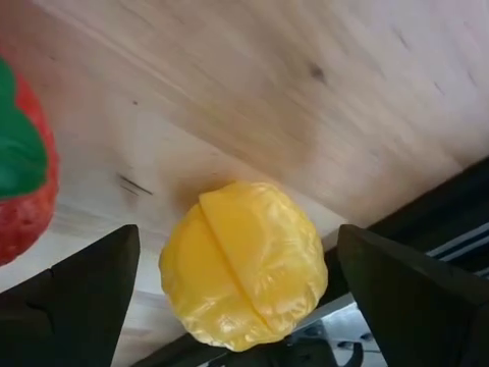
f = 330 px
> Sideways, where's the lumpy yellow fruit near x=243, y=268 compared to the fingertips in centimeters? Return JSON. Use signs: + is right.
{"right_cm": -0.4}
